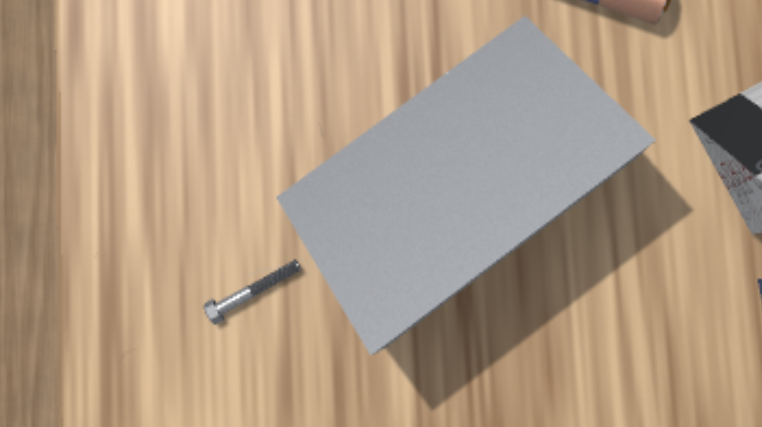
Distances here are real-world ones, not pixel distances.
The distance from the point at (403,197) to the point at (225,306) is 63 mm.
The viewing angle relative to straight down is 7 degrees.
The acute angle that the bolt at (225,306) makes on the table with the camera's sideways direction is 29 degrees.
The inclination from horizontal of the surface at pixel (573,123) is 37 degrees.
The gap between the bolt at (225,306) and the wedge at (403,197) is 6 mm.
